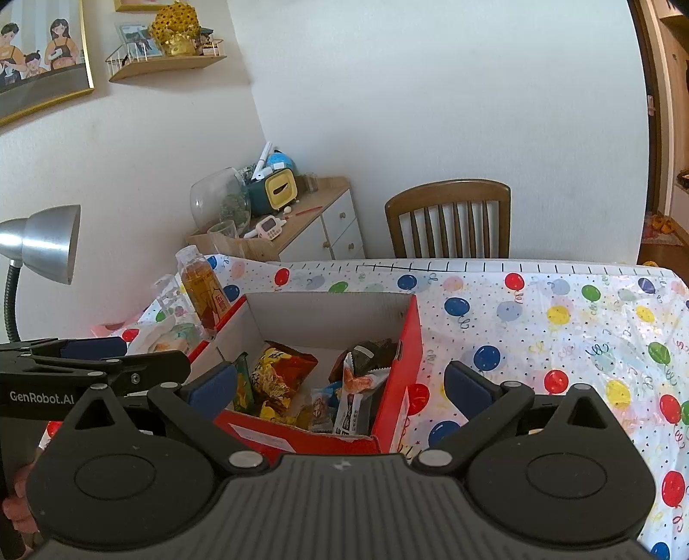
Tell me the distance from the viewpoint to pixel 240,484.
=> Depth: 4.7 cm.
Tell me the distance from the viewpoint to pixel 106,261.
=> Depth: 70.1 cm.
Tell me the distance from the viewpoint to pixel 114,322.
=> Depth: 72.4 cm.
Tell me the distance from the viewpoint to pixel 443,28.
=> Depth: 81.0 cm.
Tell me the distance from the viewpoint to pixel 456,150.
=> Depth: 106.2 cm.
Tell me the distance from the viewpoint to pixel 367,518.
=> Depth: 4.1 cm.
